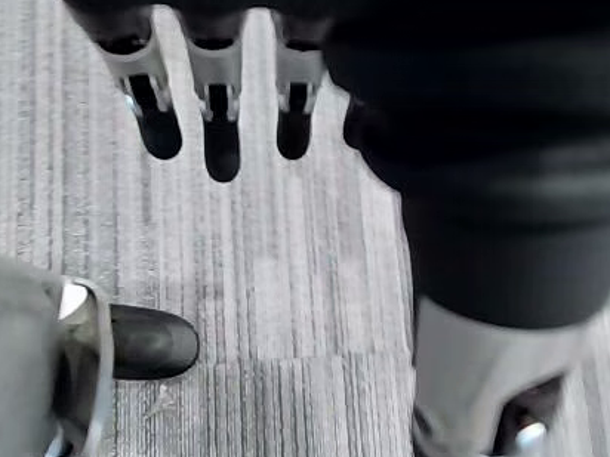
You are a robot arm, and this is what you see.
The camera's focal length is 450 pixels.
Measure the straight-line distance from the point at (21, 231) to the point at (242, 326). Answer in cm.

23.5 cm

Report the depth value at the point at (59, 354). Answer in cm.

14.4 cm

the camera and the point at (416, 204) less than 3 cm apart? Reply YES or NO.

NO

